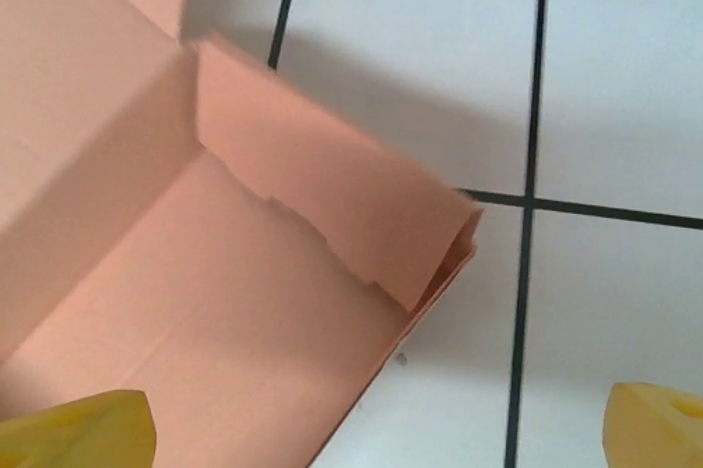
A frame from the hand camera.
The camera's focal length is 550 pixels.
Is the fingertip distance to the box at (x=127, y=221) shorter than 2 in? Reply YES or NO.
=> NO.
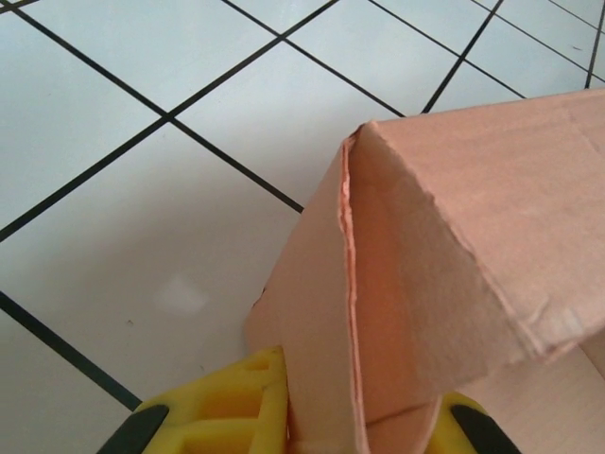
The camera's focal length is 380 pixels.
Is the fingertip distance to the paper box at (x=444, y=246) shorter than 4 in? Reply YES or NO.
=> YES.
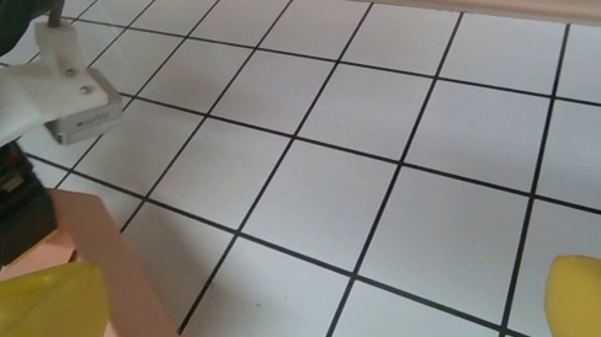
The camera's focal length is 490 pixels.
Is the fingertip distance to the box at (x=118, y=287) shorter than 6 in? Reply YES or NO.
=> NO.
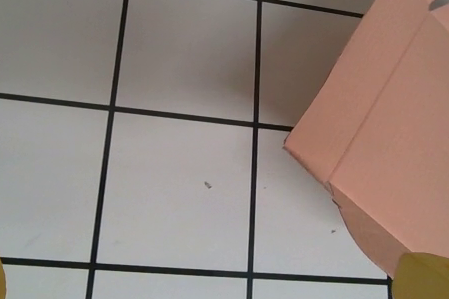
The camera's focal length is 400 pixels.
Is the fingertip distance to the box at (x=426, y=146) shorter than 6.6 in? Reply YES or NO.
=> NO.
